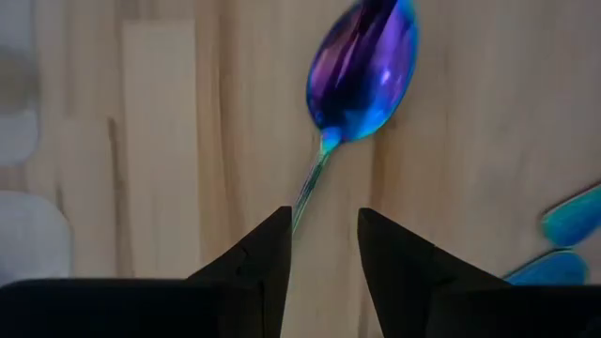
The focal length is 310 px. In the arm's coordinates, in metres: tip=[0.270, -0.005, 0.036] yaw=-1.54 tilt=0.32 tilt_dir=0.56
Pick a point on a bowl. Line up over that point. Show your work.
Bowl: pixel (17, 84)
Where the gripper would land: (337, 201)
Offset right in the picture: about -0.178 m
Offset up in the picture: about 0.064 m
Picture right, in the arm's axes = (cos(yaw), sin(yaw)) = (cos(-1.54), sin(-1.54)) = (0.031, -1.000)
Picture up, in the arm's axes = (-sin(yaw), cos(yaw)) = (1.000, 0.031)
Move = offset right * picture right + offset up * picture up = -0.178 * (0.031, -1.000) + 0.064 * (1.000, 0.031) = (0.058, 0.180) m
New position = tip + move = (0.270, -0.005) + (0.058, 0.180) = (0.328, 0.175) m
Length of the move = sqrt(0.058^2 + 0.180^2) = 0.189 m
Lined up already (within 0.02 m)? 0.189 >= 0.02, so no
